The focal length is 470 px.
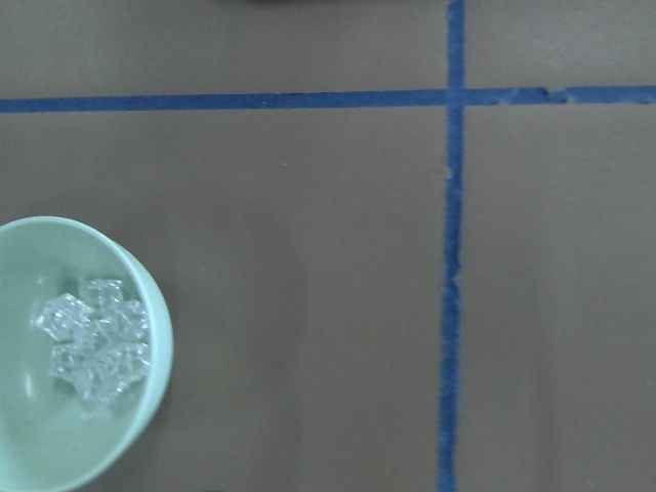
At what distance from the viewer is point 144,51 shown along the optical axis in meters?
0.316

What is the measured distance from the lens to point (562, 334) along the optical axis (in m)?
0.246

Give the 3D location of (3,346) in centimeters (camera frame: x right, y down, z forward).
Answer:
(-19.9, 6.3, 28.9)

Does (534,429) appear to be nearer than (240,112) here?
Yes

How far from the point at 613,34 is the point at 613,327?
0.527ft

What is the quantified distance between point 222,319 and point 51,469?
121 millimetres

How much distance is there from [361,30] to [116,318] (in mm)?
230

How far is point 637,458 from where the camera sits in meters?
0.232

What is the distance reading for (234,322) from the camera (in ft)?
0.916

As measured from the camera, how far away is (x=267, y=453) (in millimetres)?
266

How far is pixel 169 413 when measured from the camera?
0.918 ft

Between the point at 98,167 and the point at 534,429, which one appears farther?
the point at 98,167

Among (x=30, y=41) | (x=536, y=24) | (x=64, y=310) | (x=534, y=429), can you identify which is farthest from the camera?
(x=30, y=41)

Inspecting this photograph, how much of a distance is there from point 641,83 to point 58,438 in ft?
1.251

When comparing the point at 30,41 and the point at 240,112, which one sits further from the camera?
the point at 30,41

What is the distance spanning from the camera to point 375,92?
28.2cm

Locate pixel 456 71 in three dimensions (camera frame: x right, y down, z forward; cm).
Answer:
(7.4, -10.0, 27.5)

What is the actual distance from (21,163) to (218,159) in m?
0.144

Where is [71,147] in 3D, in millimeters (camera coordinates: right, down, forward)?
(-172, -65, 316)

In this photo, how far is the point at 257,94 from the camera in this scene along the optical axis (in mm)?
296

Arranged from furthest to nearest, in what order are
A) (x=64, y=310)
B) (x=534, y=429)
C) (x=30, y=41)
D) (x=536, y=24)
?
(x=30, y=41)
(x=64, y=310)
(x=536, y=24)
(x=534, y=429)

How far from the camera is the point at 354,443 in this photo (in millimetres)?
258

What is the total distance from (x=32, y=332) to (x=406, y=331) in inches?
9.04
